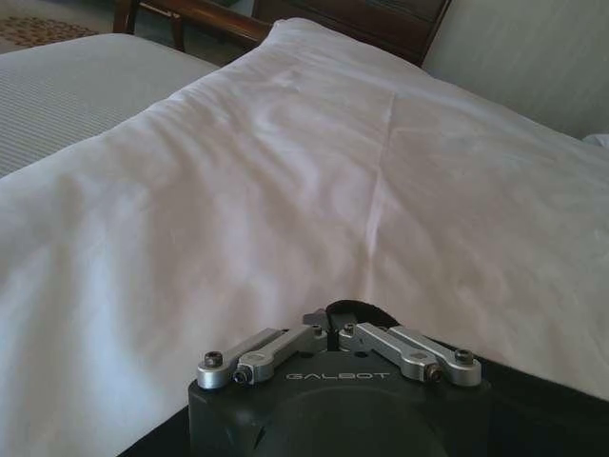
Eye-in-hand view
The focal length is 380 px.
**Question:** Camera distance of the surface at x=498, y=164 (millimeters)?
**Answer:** It's 594 millimeters away.

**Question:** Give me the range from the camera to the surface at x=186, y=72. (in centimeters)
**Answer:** I'd estimate 96 centimeters.

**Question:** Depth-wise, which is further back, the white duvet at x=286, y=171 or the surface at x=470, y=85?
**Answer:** The surface at x=470, y=85 is further away.

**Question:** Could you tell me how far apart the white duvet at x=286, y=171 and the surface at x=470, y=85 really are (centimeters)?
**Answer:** Roughly 286 centimeters in a straight line.

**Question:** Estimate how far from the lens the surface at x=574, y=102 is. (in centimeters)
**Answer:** 269 centimeters from the camera.

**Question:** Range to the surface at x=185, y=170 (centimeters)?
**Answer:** Roughly 34 centimeters.

